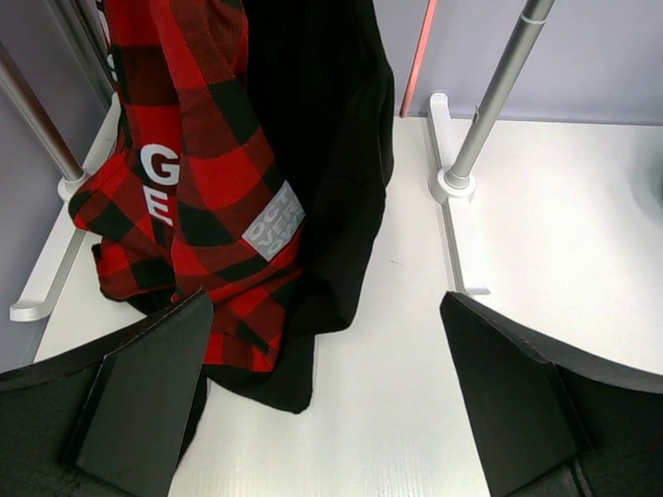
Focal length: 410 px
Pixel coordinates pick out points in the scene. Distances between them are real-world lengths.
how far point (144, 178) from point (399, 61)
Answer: 0.453 metres.
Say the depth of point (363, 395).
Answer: 0.429 metres.
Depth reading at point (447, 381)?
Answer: 0.441 metres.
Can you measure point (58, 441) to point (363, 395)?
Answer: 0.390 metres.
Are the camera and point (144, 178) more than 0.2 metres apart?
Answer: Yes.
